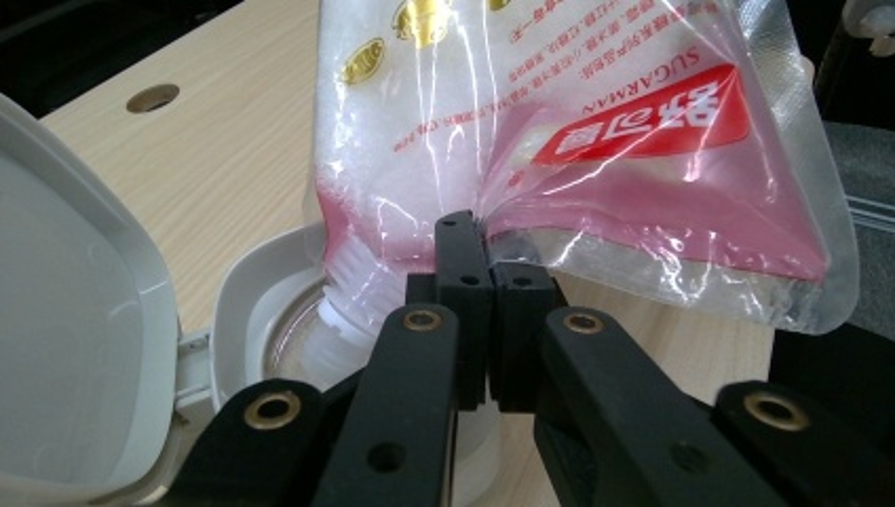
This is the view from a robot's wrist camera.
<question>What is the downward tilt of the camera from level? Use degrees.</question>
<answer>50 degrees</answer>
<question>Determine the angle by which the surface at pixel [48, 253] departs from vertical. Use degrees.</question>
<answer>8 degrees</answer>
